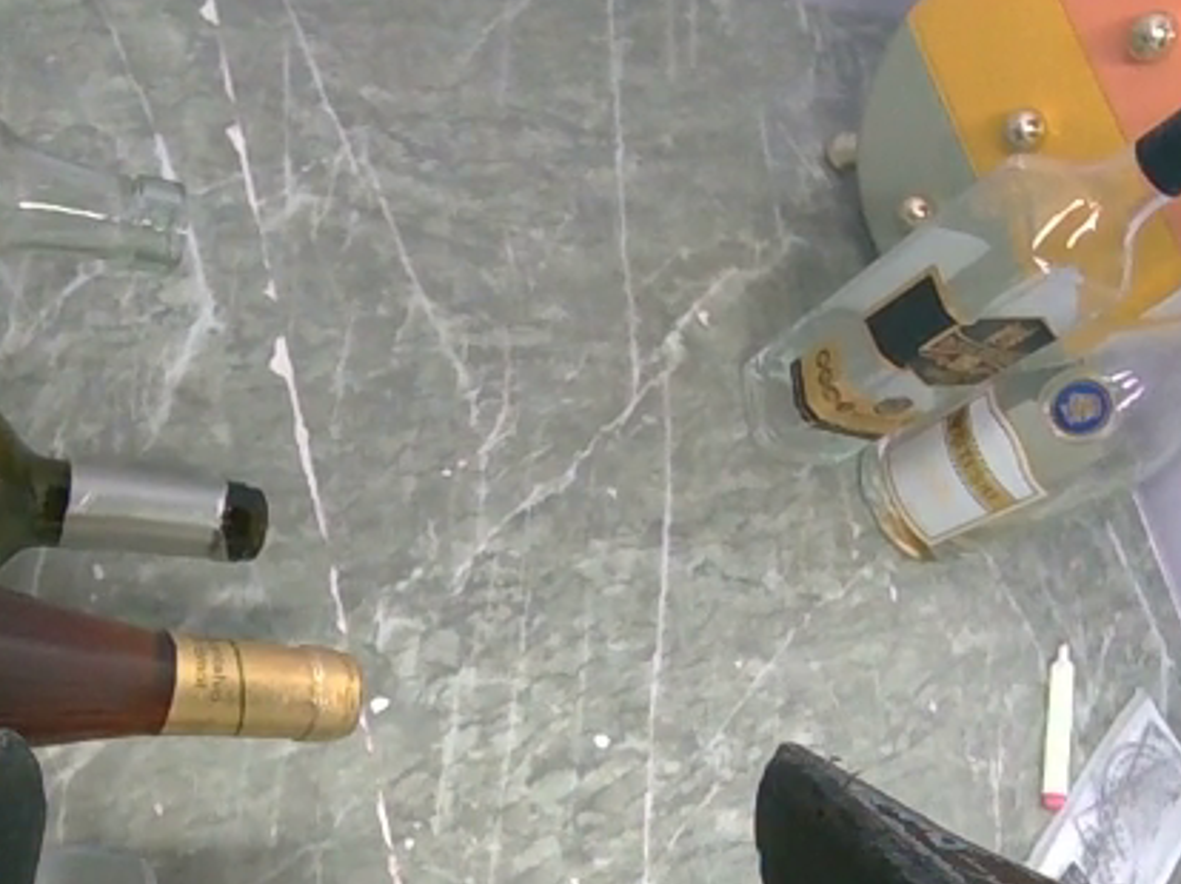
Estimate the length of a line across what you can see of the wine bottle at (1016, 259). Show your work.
True size: about 8.1 cm
Edge pixels: (978, 182), (1057, 340)
Size in pixels = sqrt((1057 - 978)^2 + (340 - 182)^2) = 177 px
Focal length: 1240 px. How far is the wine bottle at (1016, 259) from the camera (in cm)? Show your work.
Depth = focal length * true size / size in pixels = 1240 * 8.1 / 177 = 56.7 cm
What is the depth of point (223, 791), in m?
0.487
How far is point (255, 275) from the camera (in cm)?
56.9
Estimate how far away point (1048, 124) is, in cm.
64.9
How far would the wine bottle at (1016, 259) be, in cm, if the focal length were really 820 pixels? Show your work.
Depth = focal length * true size / size in pixels = 820 * 8.1 / 177 = 37.5 cm
